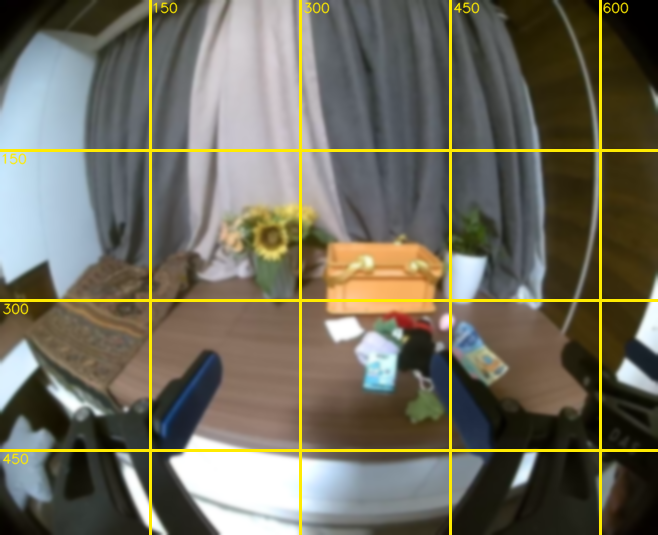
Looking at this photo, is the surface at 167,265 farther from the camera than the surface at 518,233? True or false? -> True
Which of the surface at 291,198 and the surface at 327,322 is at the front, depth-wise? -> The surface at 327,322
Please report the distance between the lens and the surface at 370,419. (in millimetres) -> 350 mm
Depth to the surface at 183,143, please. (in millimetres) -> 679 mm
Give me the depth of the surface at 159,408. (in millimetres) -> 61 mm
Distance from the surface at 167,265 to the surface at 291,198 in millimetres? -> 473 mm
